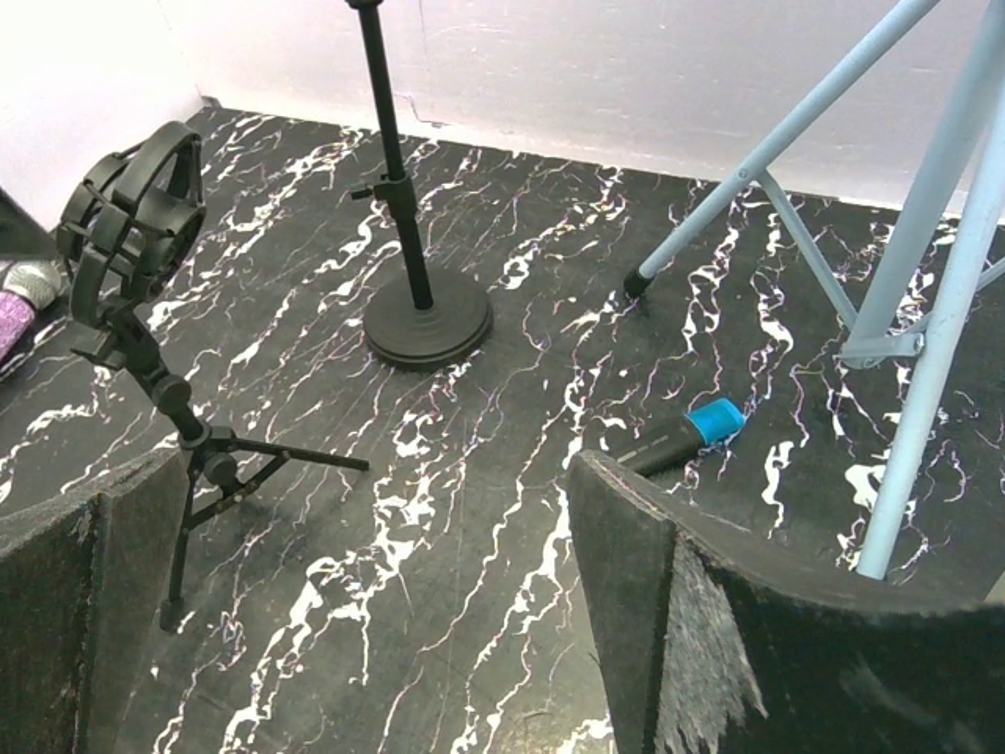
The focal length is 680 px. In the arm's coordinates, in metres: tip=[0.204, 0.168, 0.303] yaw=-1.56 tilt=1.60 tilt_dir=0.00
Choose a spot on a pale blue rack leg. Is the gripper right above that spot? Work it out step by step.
Pale blue rack leg: at (986, 200)
Spot straight below the gripper: below the image
Gap right in the image ≈ 0.241 m
Gap up in the image ≈ 0.155 m
Image right, in the arm's axes = (cos(yaw), sin(yaw)) = (cos(-1.56), sin(-1.56)) = (0.011, -1.000)
Image up, in the arm's axes = (-sin(yaw), cos(yaw)) = (1.000, 0.011)
Move = gap right × image right + gap up × image up = 0.241 × (0.011, -1.000) + 0.155 × (1.000, 0.011) = (0.158, -0.239) m
Target = tip + move = (0.204, 0.168) + (0.158, -0.239) = (0.362, -0.071) m
Length of the move = √(0.158² + (-0.239)²) = 0.287 m
Lined up (within 0.02 m)? 0.287 ≥ 0.02, so no
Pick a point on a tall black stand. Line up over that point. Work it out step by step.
Tall black stand: at (427, 314)
Spot straight below the gripper: below the image
Gap right in the image ≈ -0.024 m
Gap up in the image ≈ 0.341 m
Image right, in the arm's axes = (cos(yaw), sin(yaw)) = (cos(-1.56), sin(-1.56)) = (0.011, -1.000)
Image up, in the arm's axes = (-sin(yaw), cos(yaw)) = (1.000, 0.011)
Move = gap right × image right + gap up × image up = -0.024 × (0.011, -1.000) + 0.341 × (1.000, 0.011) = (0.341, 0.028) m
Target = tip + move = (0.204, 0.168) + (0.341, 0.028) = (0.545, 0.196) m
Length of the move = √(0.341² + 0.028²) = 0.342 m
Lined up to begin with (within 0.02 m)? 0.342 ≥ 0.02, so no
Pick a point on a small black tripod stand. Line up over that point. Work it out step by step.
Small black tripod stand: at (126, 349)
Spot straight below the gripper: below the image
Gap right in the image ≈ -0.161 m
Gap up in the image ≈ 0.168 m
Image right, in the arm's axes = (cos(yaw), sin(yaw)) = (cos(-1.56), sin(-1.56)) = (0.011, -1.000)
Image up, in the arm's axes = (-sin(yaw), cos(yaw)) = (1.000, 0.011)
Move = gap right × image right + gap up × image up = -0.161 × (0.011, -1.000) + 0.168 × (1.000, 0.011) = (0.166, 0.163) m
Target = tip + move = (0.204, 0.168) + (0.166, 0.163) = (0.370, 0.331) m
Length of the move = √(0.166² + 0.163²) = 0.233 m
Lined up to begin with (within 0.02 m)? 0.233 ≥ 0.02, so no
